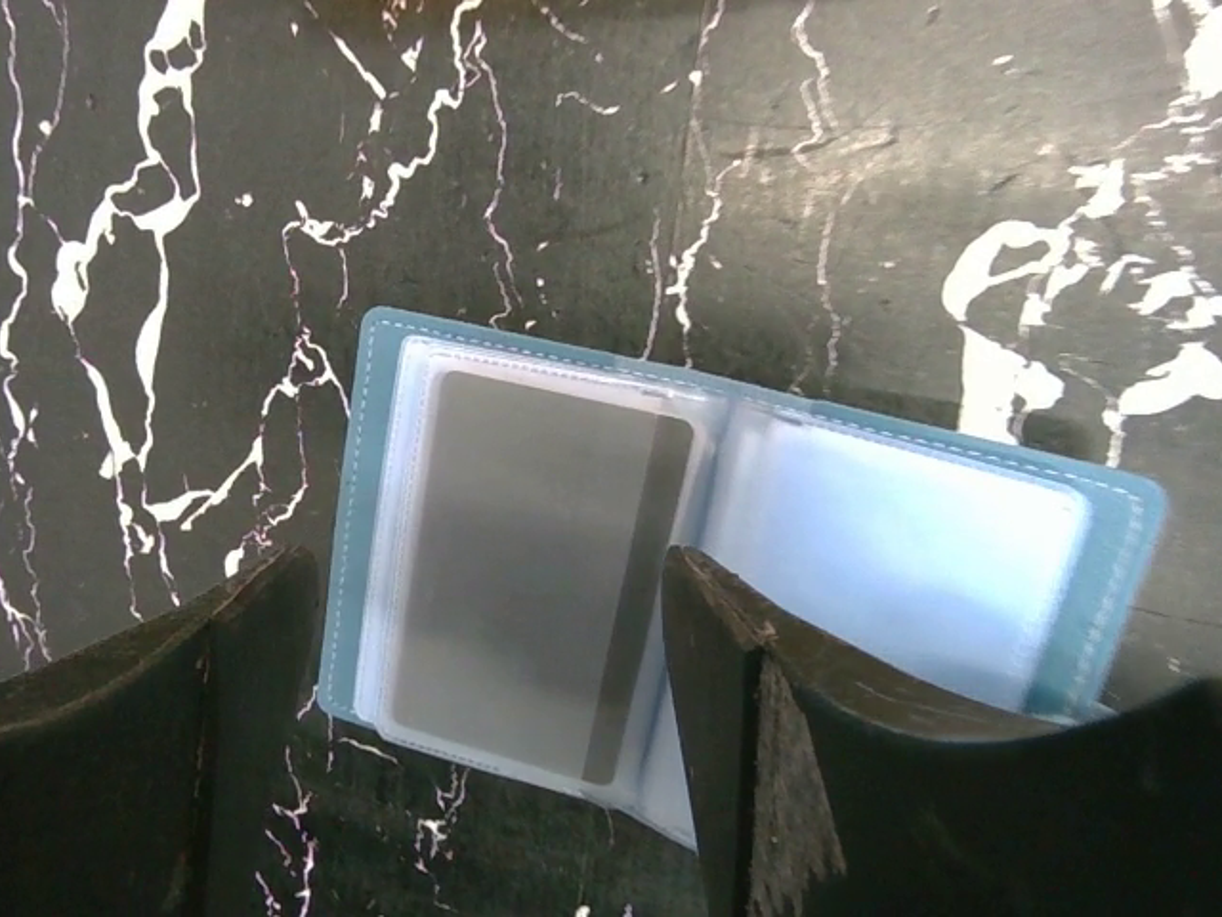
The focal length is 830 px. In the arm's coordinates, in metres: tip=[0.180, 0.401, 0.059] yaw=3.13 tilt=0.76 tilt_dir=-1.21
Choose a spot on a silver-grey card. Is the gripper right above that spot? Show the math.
Silver-grey card: at (527, 574)
Going straight down, the gripper lands at: (536, 523)
Gap right in the picture ≈ -0.003 m
Gap up in the picture ≈ -0.012 m
Picture right, in the arm's axes = (cos(yaw), sin(yaw)) = (cos(3.13), sin(3.13)) = (-1.000, 0.012)
Picture up, in the arm's axes = (-sin(yaw), cos(yaw)) = (-0.012, -1.000)
Move = gap right × picture right + gap up × picture up = -0.003 × (-1.000, 0.012) + (-0.012) × (-0.012, -1.000) = (0.003, 0.012) m
Goal = tip + move = (0.180, 0.401) + (0.003, 0.012) = (0.183, 0.413) m
Length of the move = √(0.003² + 0.012²) = 0.012 m
Lined up (within 0.02 m)? 0.012 < 0.02, so yes
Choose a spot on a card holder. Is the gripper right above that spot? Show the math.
Card holder: at (900, 524)
Going straight down, the gripper lands at: (536, 523)
Gap right in the picture ≈ 0.071 m
Gap up in the picture ≈ 0.007 m
Picture right, in the arm's axes = (cos(yaw), sin(yaw)) = (cos(3.13), sin(3.13)) = (-1.000, 0.012)
Picture up, in the arm's axes = (-sin(yaw), cos(yaw)) = (-0.012, -1.000)
Move = gap right × picture right + gap up × picture up = 0.071 × (-1.000, 0.012) + 0.007 × (-0.012, -1.000) = (-0.071, -0.006) m
Goal = tip + move = (0.180, 0.401) + (-0.071, -0.006) = (0.109, 0.395) m
Length of the move = √((-0.071)² + (-0.006)²) = 0.071 m
Lined up (within 0.02 m)? 0.071 ≥ 0.02, so no
